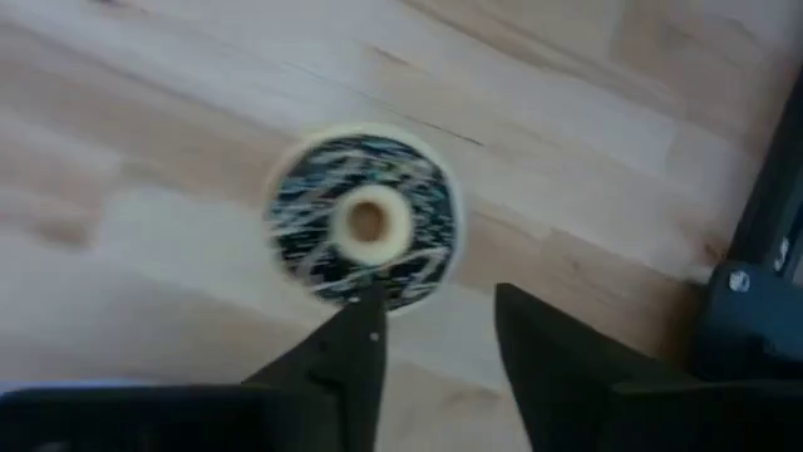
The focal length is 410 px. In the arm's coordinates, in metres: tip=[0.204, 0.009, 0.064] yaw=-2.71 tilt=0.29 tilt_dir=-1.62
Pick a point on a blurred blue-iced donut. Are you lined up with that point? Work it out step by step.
Blurred blue-iced donut: pixel (364, 232)
Where the gripper would land: (409, 260)
Offset right in the picture ≈ -0.018 m
Offset up in the picture ≈ 0.012 m
Picture right, in the arm's axes = (cos(yaw), sin(yaw)) = (cos(-2.71), sin(-2.71)) = (-0.908, -0.418)
Picture up, in the arm's axes = (-sin(yaw), cos(yaw)) = (0.418, -0.908)
Move = offset right × picture right + offset up × picture up = -0.018 × (-0.908, -0.418) + 0.012 × (0.418, -0.908) = (0.021, -0.003) m
New position = tip + move = (0.204, 0.009) + (0.021, -0.003) = (0.225, 0.006) m
Length of the move = √(0.021² + (-0.003)²) = 0.021 m
Lined up (within 0.02 m)? 0.021 ≥ 0.02, so no
